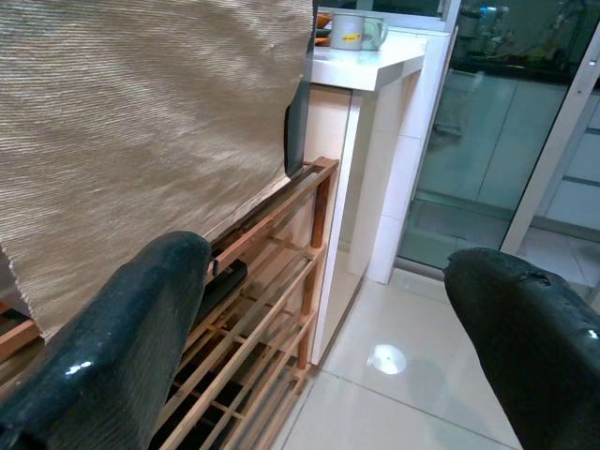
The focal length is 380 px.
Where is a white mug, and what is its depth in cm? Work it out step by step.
Location: (349, 27)
Edge pixels: (332, 30), (362, 34)
Apparent size = sqrt((362 - 332)^2 + (34 - 30)^2) = 30 px
Actual size: about 7.1 cm
Distance = focal length * actual size / apparent size = 380 * 7.1 / 30 = 89.9 cm
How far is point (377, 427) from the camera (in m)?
0.875
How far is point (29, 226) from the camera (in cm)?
20.8
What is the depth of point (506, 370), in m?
0.078
